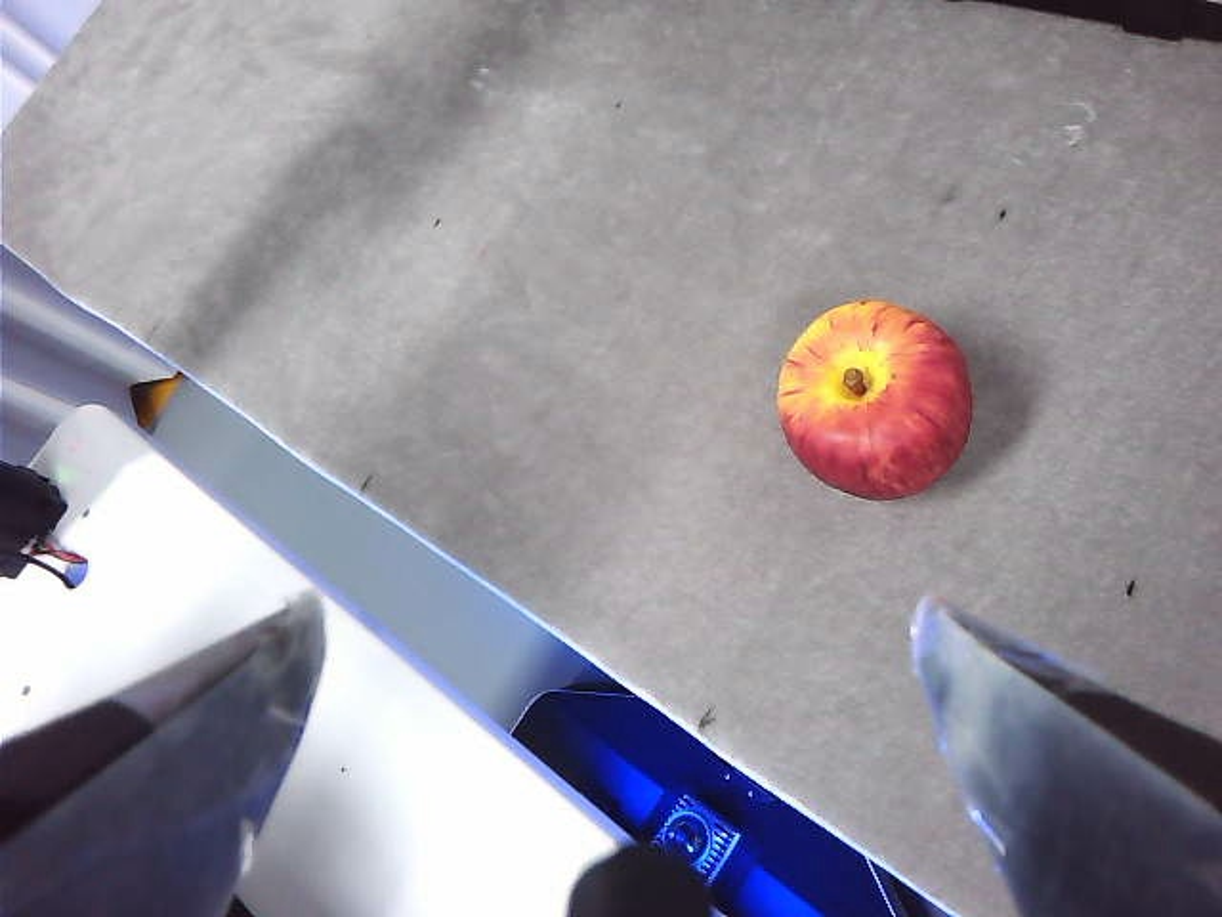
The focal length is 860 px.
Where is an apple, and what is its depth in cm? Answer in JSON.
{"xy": [871, 390], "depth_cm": 30.7}
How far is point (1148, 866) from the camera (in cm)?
8.5
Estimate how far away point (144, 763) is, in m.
0.087
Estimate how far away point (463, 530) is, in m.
0.422
